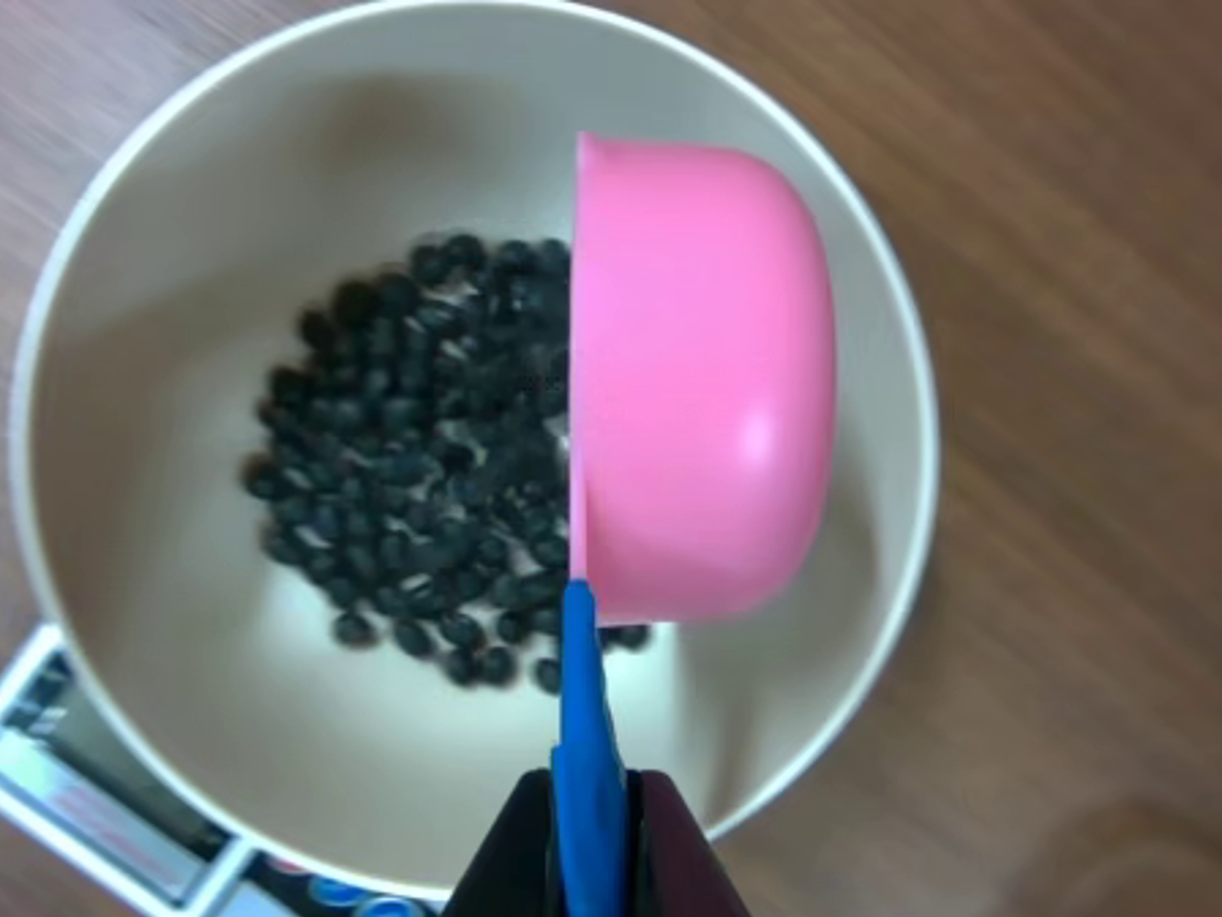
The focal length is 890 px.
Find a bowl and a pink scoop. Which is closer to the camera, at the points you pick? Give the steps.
Bowl: at (380, 132), depth ≈ 19.3 cm
Pink scoop: at (702, 287), depth ≈ 11.3 cm
Depths: 11.3 < 19.3
Closer to the camera: pink scoop
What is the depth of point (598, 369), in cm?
11.2
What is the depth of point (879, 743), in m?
0.27
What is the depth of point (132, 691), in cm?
15.7
